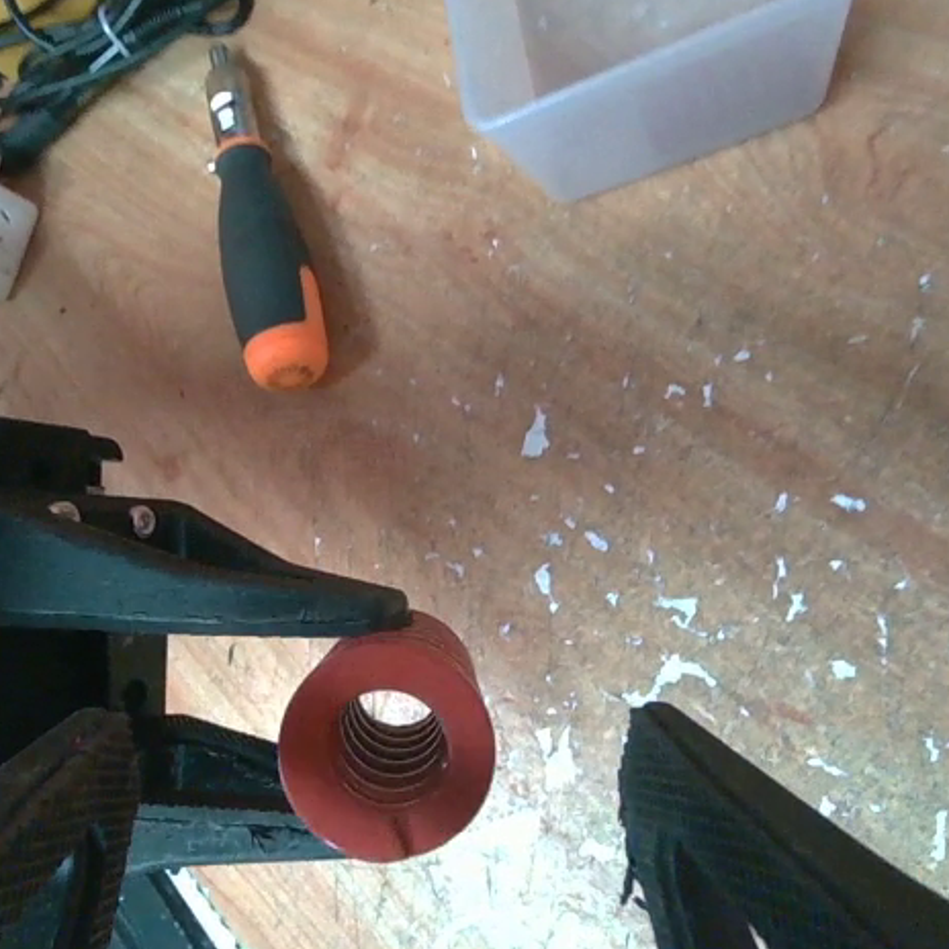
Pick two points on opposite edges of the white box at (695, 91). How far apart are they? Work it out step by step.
True size ~ 11.6 cm
Edges: (461, 91), (827, 91)
Apparent size = 827 - 461 = 366 px
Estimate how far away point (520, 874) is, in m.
0.266
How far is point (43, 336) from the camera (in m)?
0.432
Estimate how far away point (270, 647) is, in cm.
32.8
